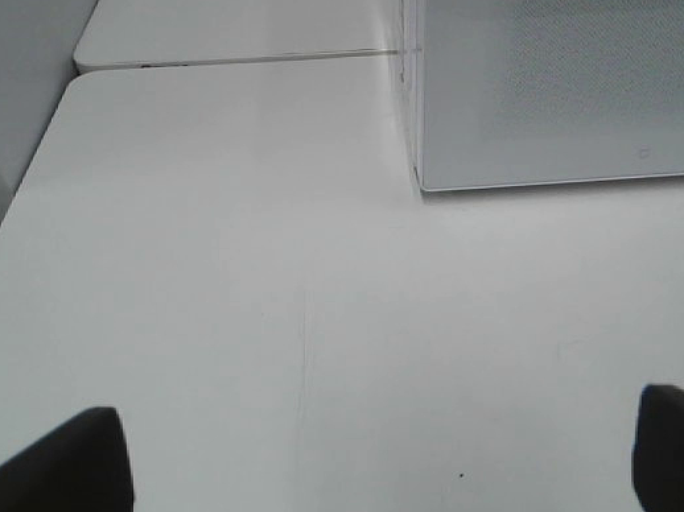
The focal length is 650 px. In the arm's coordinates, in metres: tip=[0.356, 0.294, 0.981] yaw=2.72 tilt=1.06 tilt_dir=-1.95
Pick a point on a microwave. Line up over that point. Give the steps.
Microwave: at (527, 89)
Going straight down, the gripper lands: below the image
Error right in the image ≈ 0.093 m
Error up in the image ≈ 0.345 m
Image right, in the arm's axes = (cos(yaw), sin(yaw)) = (cos(2.72), sin(2.72)) = (-0.912, 0.409)
Image up, in the arm's axes = (-sin(yaw), cos(yaw)) = (-0.409, -0.912)
Move = error right * image right + error up * image up = 0.093 * (-0.912, 0.409) + 0.345 * (-0.409, -0.912) = (-0.226, -0.277) m
Target = tip + move = (0.356, 0.294) + (-0.226, -0.277) = (0.130, 0.017) m
Distance to move = sqrt((-0.226)^2 + (-0.277)^2) = 0.357 m
Lined up to begin with (within 0.02 m)? 0.357 >= 0.02, so no
